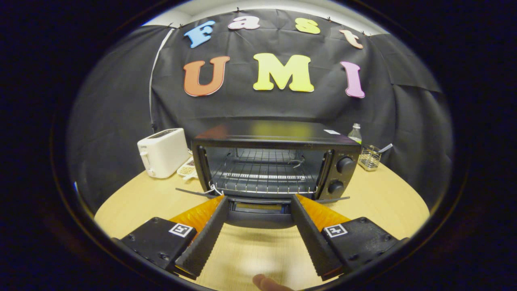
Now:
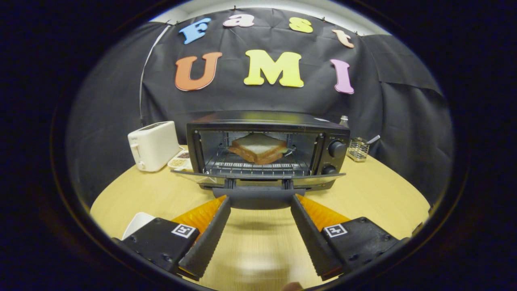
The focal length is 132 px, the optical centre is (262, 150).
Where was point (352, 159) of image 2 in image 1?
[363, 168]
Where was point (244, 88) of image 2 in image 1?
[254, 93]
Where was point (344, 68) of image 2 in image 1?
[355, 71]
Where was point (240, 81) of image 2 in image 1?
[249, 87]
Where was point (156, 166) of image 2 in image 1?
[166, 173]
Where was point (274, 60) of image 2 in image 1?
[283, 63]
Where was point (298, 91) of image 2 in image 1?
[309, 96]
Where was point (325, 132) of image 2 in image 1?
[333, 148]
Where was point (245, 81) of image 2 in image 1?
[255, 86]
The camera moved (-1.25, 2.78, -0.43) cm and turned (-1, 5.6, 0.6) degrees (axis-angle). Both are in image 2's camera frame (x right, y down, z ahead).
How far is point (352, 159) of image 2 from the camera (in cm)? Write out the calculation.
Match in image 1: (363, 168)
Lens distortion: too large to triangulate
Estimated depth ≈ 45.7 cm
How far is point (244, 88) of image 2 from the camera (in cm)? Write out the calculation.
Match in image 1: (254, 93)
Lens distortion: too large to triangulate
Estimated depth ≈ 64.3 cm
